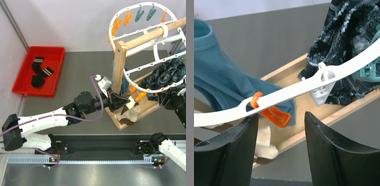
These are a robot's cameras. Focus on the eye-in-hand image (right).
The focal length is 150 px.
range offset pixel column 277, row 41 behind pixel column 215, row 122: 52.1 centimetres
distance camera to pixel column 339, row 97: 47.6 centimetres
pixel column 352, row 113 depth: 47.1 centimetres
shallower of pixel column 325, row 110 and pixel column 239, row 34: pixel column 325, row 110
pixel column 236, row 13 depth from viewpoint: 74.7 centimetres
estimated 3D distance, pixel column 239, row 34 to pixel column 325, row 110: 51.4 centimetres
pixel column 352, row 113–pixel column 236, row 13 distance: 70.1 centimetres
